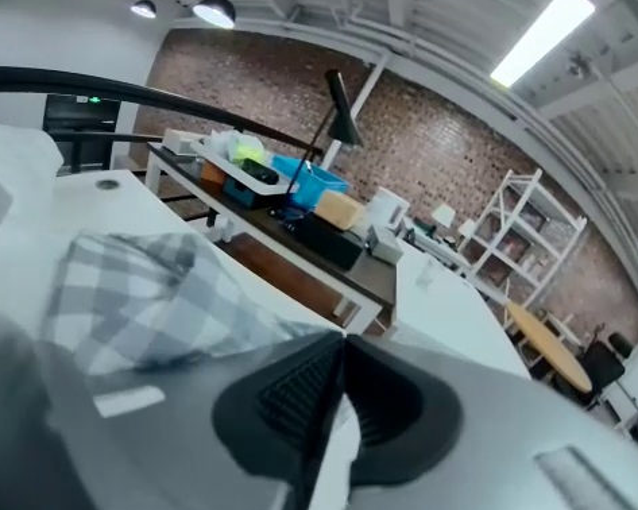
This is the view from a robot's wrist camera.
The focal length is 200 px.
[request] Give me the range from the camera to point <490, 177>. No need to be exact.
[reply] 192 cm
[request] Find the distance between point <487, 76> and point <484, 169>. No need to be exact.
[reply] 112 cm
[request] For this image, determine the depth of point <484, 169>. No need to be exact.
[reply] 192 cm
